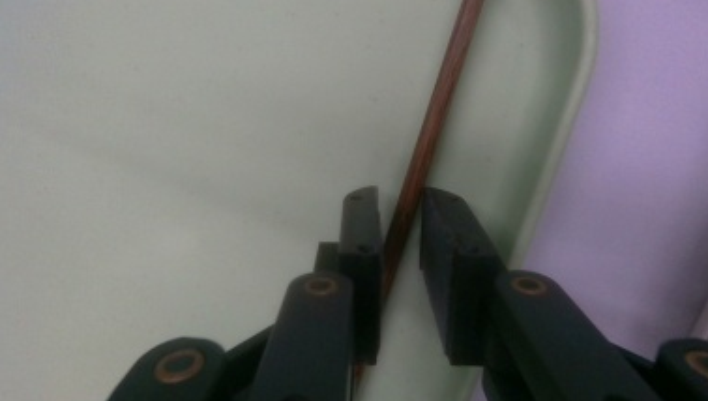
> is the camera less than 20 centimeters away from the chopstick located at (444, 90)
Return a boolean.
true
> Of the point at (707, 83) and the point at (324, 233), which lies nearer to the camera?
point at (707, 83)
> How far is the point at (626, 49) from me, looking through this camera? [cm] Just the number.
9.0
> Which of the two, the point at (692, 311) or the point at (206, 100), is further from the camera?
point at (206, 100)
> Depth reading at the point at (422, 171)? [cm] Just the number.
10.6
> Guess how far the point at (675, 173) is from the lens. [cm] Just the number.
9.1
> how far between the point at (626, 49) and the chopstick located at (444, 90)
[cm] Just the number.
4.1
